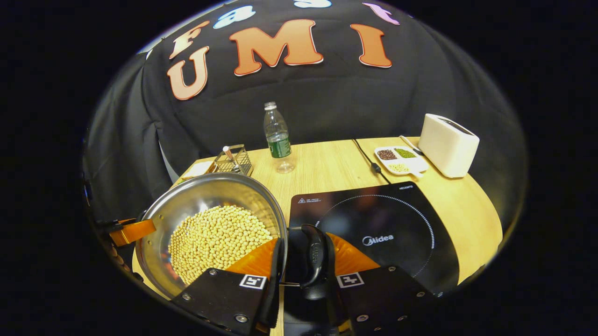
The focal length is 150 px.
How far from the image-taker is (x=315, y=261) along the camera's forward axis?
0.093 meters

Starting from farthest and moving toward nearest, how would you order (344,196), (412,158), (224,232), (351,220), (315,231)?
(412,158) → (344,196) → (351,220) → (224,232) → (315,231)

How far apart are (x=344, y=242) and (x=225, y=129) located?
66.6 cm

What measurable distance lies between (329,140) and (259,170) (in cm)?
33.3

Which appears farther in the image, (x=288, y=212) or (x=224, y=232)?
(x=288, y=212)

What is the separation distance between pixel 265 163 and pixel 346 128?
0.367m

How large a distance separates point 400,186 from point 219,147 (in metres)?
0.731

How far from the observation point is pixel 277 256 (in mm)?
96

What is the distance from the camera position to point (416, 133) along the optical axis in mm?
568

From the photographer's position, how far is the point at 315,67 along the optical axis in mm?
425

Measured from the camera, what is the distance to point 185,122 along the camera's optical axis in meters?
0.546

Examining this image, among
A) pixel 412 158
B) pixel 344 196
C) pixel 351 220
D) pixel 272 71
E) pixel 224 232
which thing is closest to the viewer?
pixel 224 232

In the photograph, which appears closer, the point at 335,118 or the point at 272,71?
the point at 272,71

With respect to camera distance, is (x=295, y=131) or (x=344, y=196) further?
(x=295, y=131)

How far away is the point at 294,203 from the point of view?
279 mm

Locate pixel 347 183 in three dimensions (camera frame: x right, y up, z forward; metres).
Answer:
(0.118, -0.034, 0.354)

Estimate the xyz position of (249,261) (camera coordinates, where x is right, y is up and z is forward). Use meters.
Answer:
(-0.037, -0.074, 0.085)

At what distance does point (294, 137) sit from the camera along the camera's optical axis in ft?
2.026

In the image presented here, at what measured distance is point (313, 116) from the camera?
1.823ft

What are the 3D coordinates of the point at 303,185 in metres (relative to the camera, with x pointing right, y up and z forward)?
(0.011, -0.040, 0.371)

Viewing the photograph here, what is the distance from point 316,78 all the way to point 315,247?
1.905 ft

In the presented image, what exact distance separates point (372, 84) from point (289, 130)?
416mm

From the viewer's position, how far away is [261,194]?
18.7cm
